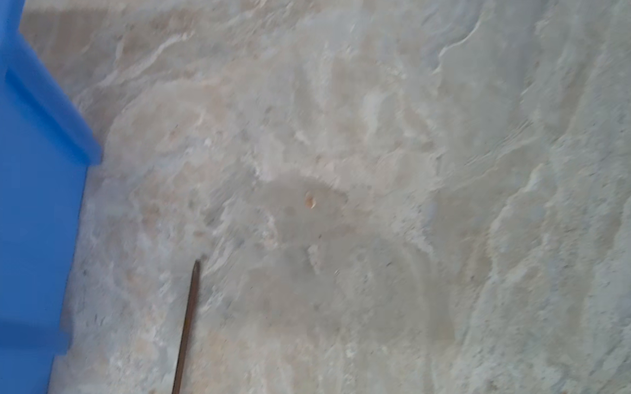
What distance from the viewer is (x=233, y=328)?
0.234 meters

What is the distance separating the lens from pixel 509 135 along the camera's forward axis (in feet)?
0.985

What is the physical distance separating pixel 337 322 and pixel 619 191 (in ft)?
0.717

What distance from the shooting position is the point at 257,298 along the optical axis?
243 mm

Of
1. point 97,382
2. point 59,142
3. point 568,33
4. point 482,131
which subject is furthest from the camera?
point 568,33

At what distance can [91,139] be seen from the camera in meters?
0.266

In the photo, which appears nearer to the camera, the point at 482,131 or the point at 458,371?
the point at 458,371

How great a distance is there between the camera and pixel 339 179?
0.915 feet

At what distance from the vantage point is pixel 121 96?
298 millimetres

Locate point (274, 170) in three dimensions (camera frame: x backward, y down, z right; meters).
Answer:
(-0.279, -0.017, -0.033)

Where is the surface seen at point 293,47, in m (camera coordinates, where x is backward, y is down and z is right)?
(-0.323, -0.114, -0.021)

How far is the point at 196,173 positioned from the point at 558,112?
0.277 metres

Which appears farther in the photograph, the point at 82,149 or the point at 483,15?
the point at 483,15

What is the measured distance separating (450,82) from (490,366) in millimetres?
200

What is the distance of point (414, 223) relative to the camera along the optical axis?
269 mm

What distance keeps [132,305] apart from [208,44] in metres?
0.213

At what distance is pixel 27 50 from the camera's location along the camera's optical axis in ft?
0.656

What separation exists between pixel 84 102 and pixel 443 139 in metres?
0.290

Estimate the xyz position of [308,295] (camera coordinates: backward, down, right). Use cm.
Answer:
(-24.6, 6.4, -0.6)

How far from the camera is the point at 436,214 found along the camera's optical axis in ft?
0.894

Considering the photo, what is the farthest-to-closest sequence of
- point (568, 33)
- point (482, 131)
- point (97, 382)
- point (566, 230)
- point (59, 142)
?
point (568, 33), point (482, 131), point (566, 230), point (59, 142), point (97, 382)

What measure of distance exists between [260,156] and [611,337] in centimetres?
25.8
